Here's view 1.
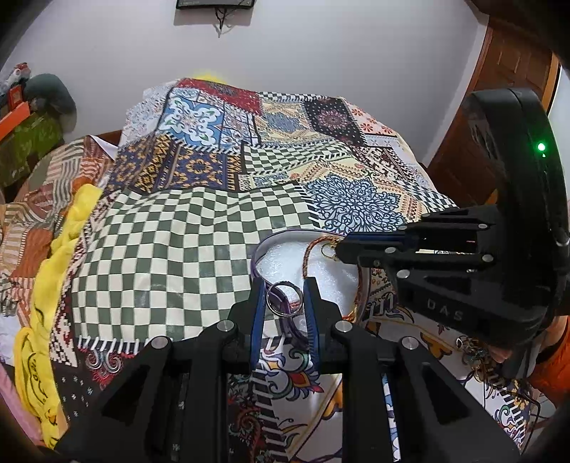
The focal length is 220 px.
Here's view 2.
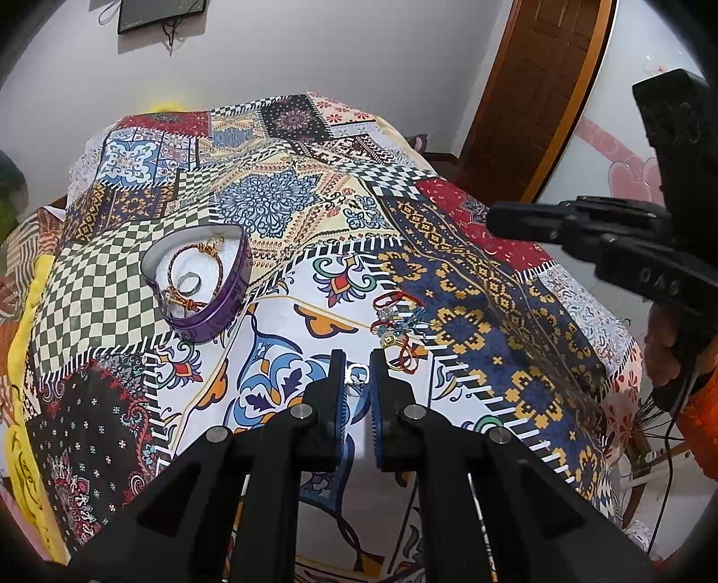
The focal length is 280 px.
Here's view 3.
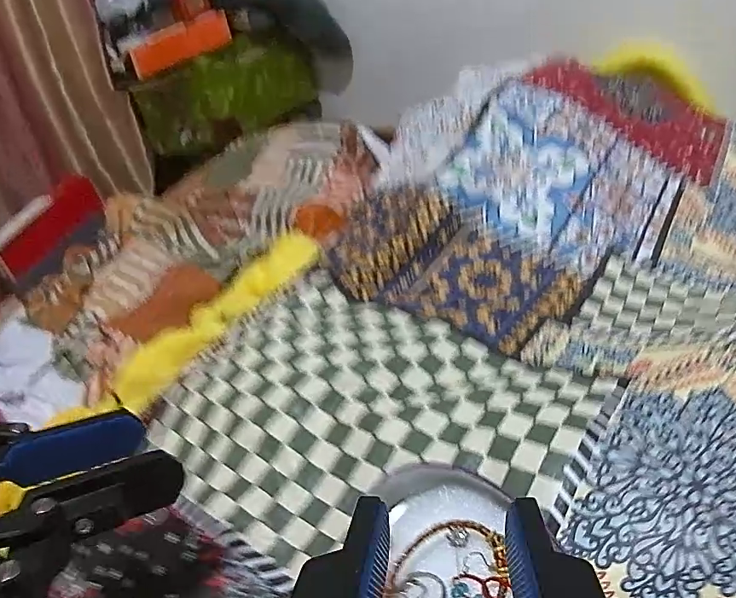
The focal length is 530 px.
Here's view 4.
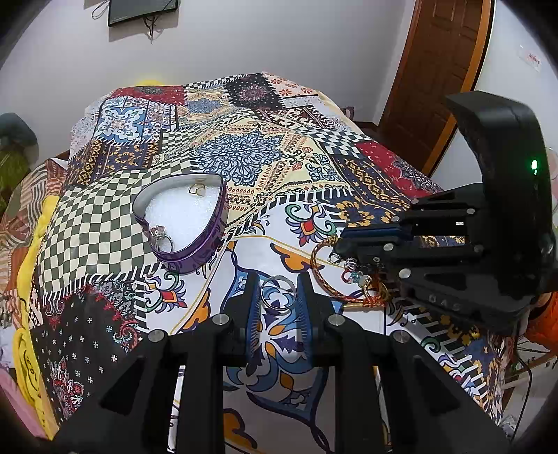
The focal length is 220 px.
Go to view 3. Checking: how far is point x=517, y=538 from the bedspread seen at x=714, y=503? 16.0 cm
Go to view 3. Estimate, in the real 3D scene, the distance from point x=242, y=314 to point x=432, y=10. Roughly 120.2 cm in a straight line.
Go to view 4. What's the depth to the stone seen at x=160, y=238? Depth: 16.9 cm.
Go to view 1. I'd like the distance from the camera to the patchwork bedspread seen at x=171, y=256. Maybe 17.6 cm.
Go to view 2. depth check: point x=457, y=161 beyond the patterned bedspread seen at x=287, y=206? Yes
